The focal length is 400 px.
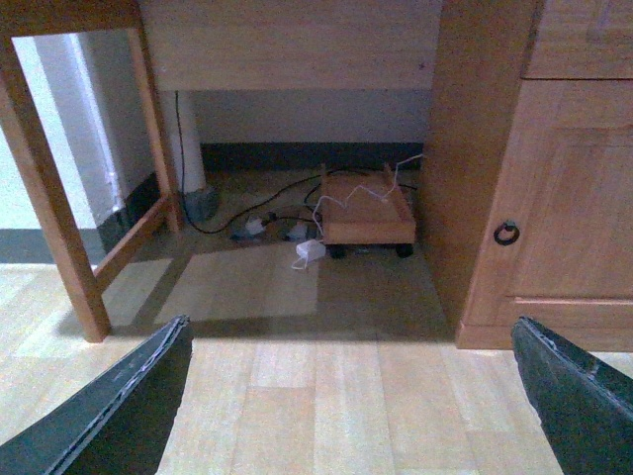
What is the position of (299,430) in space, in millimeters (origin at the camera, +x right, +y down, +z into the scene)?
(-30, 318, 660)

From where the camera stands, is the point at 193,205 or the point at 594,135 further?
the point at 193,205

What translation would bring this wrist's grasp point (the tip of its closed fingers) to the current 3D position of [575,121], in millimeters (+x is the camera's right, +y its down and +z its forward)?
(366, -198, 464)

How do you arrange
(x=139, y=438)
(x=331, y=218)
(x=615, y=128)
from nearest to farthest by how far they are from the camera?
1. (x=139, y=438)
2. (x=615, y=128)
3. (x=331, y=218)

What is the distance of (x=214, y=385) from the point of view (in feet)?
2.437

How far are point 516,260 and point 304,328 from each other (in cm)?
44.8

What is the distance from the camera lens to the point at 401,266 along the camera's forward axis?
1049mm

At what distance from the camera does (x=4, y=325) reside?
0.859m

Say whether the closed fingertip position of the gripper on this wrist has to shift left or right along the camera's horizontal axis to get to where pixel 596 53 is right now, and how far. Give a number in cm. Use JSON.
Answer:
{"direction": "right", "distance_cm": 36.4}

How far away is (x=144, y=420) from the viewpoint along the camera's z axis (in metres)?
0.078

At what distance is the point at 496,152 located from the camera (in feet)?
2.042

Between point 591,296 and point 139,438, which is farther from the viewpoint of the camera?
point 591,296

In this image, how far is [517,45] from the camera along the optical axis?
1.783 ft

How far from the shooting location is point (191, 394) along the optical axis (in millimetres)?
727

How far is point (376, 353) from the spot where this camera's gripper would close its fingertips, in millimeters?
741

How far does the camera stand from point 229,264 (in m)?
1.074

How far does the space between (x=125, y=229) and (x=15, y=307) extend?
32.1 cm

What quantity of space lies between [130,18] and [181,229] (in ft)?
1.940

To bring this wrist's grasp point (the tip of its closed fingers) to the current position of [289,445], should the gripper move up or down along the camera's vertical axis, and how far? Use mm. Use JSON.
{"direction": "down", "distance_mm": 309}

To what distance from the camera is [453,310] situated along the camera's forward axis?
0.845m

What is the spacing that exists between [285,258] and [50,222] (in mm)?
561

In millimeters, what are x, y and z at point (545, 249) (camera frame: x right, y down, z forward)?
(398, 13, 680)

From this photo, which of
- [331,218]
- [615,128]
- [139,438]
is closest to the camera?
[139,438]

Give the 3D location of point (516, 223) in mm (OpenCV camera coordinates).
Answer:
(333, -32, 654)

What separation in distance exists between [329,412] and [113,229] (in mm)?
776

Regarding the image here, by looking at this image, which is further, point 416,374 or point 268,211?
point 268,211

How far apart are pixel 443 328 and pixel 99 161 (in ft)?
3.068
